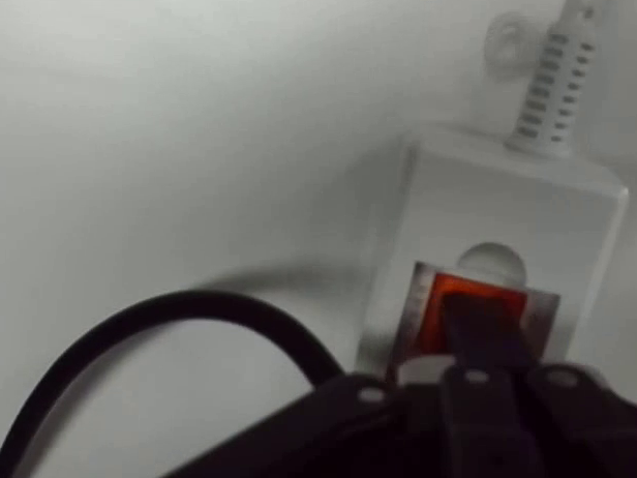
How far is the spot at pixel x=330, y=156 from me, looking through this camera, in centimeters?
20.2 cm
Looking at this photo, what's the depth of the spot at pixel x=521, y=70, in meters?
0.192 m
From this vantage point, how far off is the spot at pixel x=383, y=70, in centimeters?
19.6 cm
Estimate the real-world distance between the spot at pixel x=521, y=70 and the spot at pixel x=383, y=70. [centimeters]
3.5 cm
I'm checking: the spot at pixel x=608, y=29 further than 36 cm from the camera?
nope
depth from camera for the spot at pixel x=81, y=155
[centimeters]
21.0 cm
